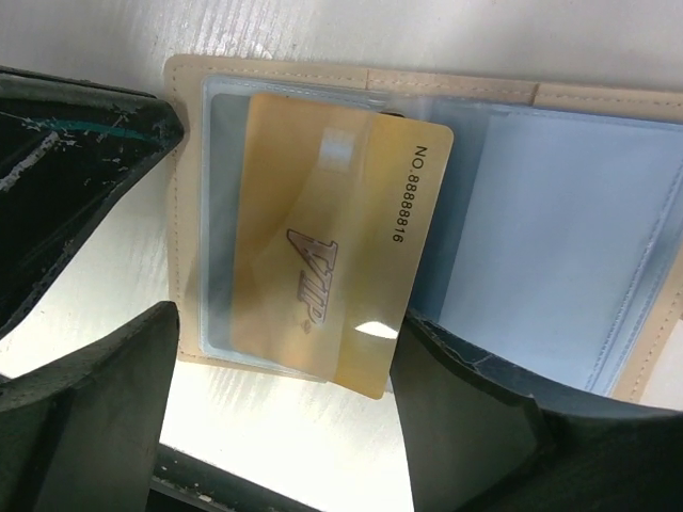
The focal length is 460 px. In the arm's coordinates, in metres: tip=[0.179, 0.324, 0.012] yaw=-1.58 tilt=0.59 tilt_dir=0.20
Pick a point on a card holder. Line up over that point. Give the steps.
Card holder: at (417, 95)
Spot straight below the gripper: (279, 309)
Error right in the picture ≈ 0.039 m
Error up in the picture ≈ 0.065 m
Picture right, in the arm's axes = (cos(yaw), sin(yaw)) = (cos(-1.58), sin(-1.58)) = (-0.009, -1.000)
Picture up, in the arm's axes = (-sin(yaw), cos(yaw)) = (1.000, -0.009)
Move = error right × picture right + error up × picture up = 0.039 × (-0.009, -1.000) + 0.065 × (1.000, -0.009) = (0.065, -0.040) m
Target = tip + move = (0.179, 0.324) + (0.065, -0.040) = (0.244, 0.284) m
Length of the move = √(0.065² + (-0.040)²) = 0.076 m
Lined up already (within 0.02 m)? 0.076 ≥ 0.02, so no
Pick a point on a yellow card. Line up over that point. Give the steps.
Yellow card: at (345, 164)
Spot straight below the gripper: (279, 309)
Error right in the picture ≈ 0.020 m
Error up in the picture ≈ 0.047 m
Picture right, in the arm's axes = (cos(yaw), sin(yaw)) = (cos(-1.58), sin(-1.58)) = (-0.009, -1.000)
Picture up, in the arm's axes = (-sin(yaw), cos(yaw)) = (1.000, -0.009)
Move = error right × picture right + error up × picture up = 0.020 × (-0.009, -1.000) + 0.047 × (1.000, -0.009) = (0.047, -0.020) m
Target = tip + move = (0.179, 0.324) + (0.047, -0.020) = (0.226, 0.304) m
Length of the move = √(0.047² + (-0.020)²) = 0.051 m
Lined up already (within 0.02 m)? 0.051 ≥ 0.02, so no
